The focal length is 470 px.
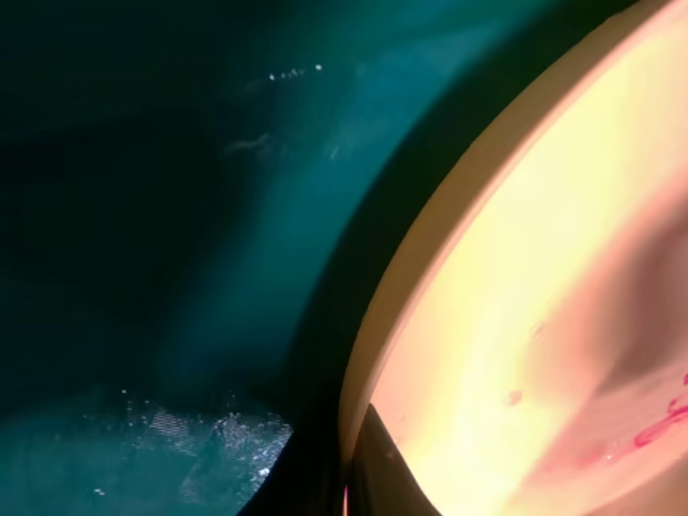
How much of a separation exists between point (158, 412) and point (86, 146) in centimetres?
4.9

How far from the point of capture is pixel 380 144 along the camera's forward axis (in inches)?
2.95

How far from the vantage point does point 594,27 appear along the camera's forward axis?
7.8 centimetres

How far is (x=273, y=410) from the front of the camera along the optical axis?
0.094 meters

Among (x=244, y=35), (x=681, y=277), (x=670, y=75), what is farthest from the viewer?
(x=681, y=277)

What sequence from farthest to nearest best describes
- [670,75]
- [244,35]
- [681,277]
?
[681,277], [670,75], [244,35]

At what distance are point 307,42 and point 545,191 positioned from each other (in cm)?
5.2

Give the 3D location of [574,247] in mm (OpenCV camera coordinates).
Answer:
(49, -2, 99)

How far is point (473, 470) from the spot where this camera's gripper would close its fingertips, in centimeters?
5.3

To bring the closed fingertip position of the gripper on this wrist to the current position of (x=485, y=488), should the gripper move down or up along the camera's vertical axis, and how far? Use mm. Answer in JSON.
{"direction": "down", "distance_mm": 31}

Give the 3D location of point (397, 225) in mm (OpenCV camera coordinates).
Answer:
(10, -6, 84)

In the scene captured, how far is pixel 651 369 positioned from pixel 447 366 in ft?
0.246

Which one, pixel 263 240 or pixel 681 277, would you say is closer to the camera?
pixel 263 240

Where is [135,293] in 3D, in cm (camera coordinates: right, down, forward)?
(-3.3, 0.6, 7.3)

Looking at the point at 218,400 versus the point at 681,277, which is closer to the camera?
the point at 218,400

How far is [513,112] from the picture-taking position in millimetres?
79

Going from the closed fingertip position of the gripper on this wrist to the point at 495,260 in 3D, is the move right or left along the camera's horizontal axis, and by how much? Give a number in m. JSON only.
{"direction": "right", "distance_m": 0.031}

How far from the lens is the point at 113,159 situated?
63 millimetres

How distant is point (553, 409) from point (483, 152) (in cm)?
8.3

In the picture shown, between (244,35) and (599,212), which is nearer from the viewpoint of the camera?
(244,35)

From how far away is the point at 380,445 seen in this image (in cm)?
7.3

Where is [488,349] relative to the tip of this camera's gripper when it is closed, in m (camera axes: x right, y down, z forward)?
(0.034, -0.014, 0.009)

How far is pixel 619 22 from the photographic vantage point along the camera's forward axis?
0.078 m

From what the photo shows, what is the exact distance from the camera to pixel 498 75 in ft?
0.251

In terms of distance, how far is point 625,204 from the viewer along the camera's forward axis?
9.9cm

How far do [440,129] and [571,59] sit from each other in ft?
0.082
